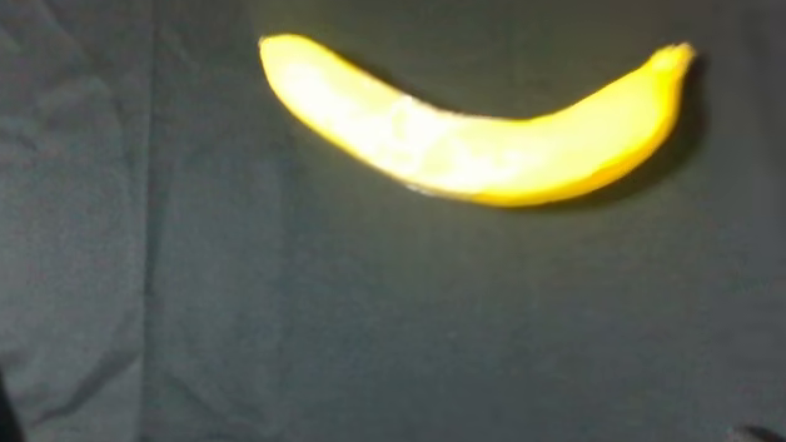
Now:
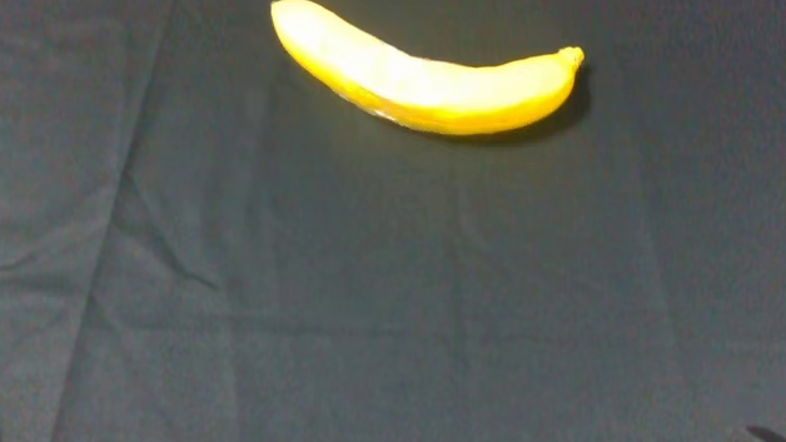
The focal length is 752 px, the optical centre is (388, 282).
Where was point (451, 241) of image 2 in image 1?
[526, 356]
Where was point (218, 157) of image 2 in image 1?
[240, 256]
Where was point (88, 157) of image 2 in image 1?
[107, 270]
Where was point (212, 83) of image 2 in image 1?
[216, 153]
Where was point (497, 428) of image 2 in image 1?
out of view
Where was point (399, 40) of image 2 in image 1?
[428, 56]
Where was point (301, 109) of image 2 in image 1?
[321, 179]
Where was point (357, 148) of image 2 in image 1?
[395, 228]
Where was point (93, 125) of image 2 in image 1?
[104, 228]
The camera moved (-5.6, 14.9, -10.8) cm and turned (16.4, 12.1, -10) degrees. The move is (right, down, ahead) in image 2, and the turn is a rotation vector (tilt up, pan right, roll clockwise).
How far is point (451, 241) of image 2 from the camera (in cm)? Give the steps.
Same point in image 1: (526, 356)
Lens distortion: small
With the camera's turn undone = (526, 356) rotated by (-16.4, -12.1, 10) degrees = (334, 594)
Disparity in y = 594 − 241 = 353 px
Pixels from centre = 594 − 282 = 312 px
Depth = (focal length × move down − pixels from centre × move ahead) / disparity = (752 × 14.9 − 312 × (-10.8)) / 353 = (11204.8 − (-3369.6)) / 353 = 14574.4 / 353 = 41.3 cm
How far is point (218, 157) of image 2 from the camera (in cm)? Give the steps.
Same point in image 1: (240, 256)
Lens distortion: small
With the camera's turn undone = (240, 256) rotated by (-16.4, -12.1, 10) degrees = (46, 438)
Disparity in y = 438 − 157 = 281 px
Pixels from centre = 438 − 282 = 156 px
Depth = (focal length × move down − pixels from centre × move ahead) / disparity = (752 × 14.9 − 156 × (-10.8)) / 281 = (11204.8 − (-1684.8)) / 281 = 12889.6 / 281 = 45.9 cm
